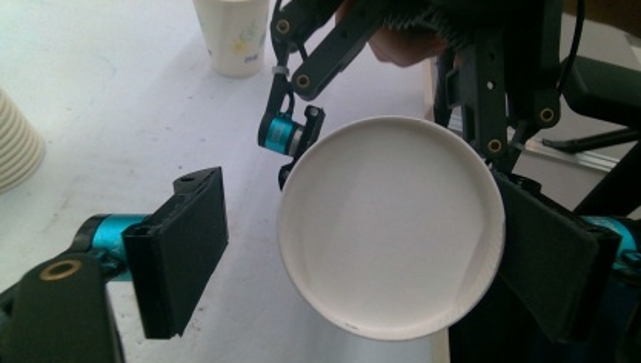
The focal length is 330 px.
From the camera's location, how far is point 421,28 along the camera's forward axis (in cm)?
16.4

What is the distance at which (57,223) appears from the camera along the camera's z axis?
22.5cm

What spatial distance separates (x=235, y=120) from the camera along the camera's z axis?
0.299 meters

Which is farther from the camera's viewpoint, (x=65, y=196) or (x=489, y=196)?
(x=65, y=196)

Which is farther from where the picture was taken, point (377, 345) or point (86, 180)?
point (86, 180)

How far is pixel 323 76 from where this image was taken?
12.8cm

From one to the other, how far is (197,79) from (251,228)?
0.572 ft

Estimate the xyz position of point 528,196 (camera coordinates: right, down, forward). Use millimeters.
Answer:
(50, 4, 80)

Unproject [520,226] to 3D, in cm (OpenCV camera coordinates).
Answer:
(4.9, 1.1, 8.2)

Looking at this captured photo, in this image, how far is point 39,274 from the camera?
2.49 inches

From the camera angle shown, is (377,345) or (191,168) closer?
(377,345)

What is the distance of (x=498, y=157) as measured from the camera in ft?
0.424

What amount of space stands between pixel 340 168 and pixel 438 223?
29 millimetres

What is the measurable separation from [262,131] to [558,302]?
0.110m

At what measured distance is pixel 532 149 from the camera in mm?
1140

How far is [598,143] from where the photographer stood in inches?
40.25

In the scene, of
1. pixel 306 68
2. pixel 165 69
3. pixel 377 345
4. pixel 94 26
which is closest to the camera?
pixel 306 68

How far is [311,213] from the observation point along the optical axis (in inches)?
3.37

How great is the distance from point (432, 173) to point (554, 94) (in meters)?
0.080

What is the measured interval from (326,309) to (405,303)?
0.066ft

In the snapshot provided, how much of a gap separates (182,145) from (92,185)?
0.229 ft

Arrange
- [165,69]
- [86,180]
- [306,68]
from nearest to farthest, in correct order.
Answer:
[306,68] → [86,180] → [165,69]

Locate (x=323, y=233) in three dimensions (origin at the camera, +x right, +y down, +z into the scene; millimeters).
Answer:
(1, 13, 86)
